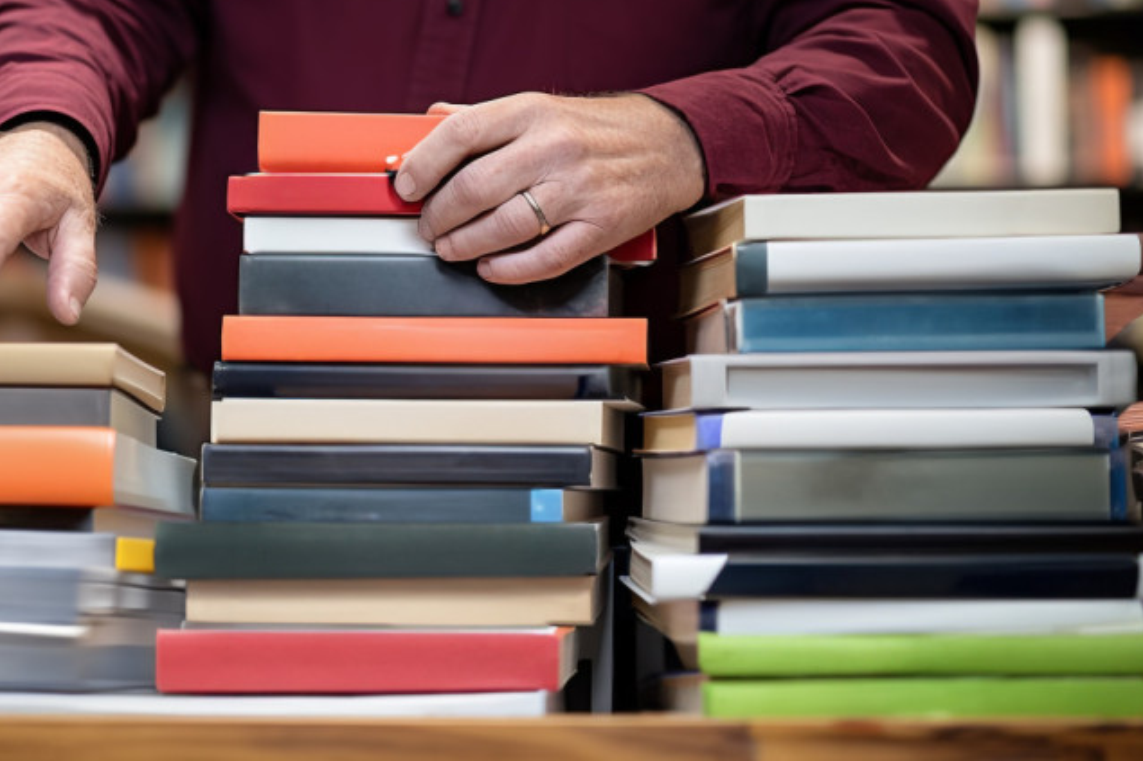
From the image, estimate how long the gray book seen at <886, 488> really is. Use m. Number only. 0.245
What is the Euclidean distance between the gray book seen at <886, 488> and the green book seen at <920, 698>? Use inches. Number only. 4.2
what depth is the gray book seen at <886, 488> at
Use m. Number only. 1.033
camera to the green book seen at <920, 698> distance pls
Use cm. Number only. 100.3
